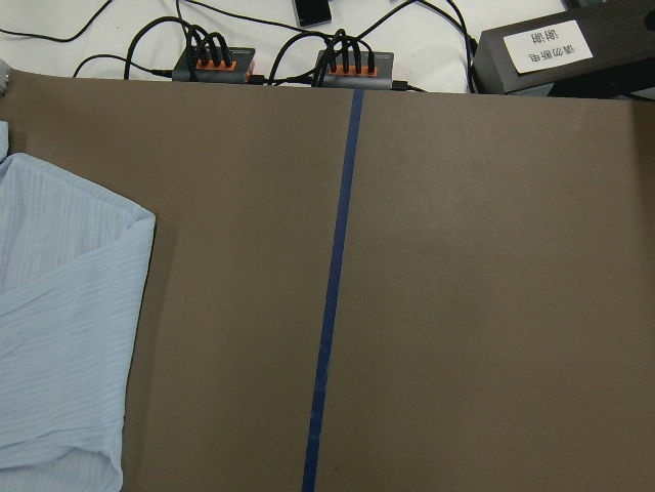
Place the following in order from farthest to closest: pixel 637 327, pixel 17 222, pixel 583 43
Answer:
pixel 583 43 → pixel 17 222 → pixel 637 327

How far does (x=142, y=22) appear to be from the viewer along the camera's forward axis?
0.648m

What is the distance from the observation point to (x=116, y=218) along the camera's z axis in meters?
0.452

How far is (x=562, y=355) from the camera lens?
38.2cm

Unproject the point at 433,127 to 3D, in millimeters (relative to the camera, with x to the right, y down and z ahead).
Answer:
(99, -110, 447)

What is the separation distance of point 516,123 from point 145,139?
0.359 meters

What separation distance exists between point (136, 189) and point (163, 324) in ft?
0.449

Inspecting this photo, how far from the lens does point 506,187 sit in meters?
0.425

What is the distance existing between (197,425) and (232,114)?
29.2cm

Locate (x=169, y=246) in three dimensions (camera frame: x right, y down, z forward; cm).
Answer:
(-14.9, 0.2, 44.1)

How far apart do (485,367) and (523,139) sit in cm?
20.9

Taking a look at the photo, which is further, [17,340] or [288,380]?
[17,340]

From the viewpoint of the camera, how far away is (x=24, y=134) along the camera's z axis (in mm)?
490

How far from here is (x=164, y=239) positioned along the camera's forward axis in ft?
1.456

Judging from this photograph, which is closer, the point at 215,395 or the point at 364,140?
the point at 215,395

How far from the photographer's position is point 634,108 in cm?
43.3

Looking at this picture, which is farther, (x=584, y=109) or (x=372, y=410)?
(x=584, y=109)

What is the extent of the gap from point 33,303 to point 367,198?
0.326 metres

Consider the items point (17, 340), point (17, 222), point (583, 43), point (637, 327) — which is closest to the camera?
point (637, 327)

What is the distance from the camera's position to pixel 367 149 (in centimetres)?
44.8

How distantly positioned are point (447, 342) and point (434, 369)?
0.081 ft

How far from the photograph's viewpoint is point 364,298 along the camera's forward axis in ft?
1.342

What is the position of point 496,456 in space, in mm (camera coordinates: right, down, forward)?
(130, 164, 365)
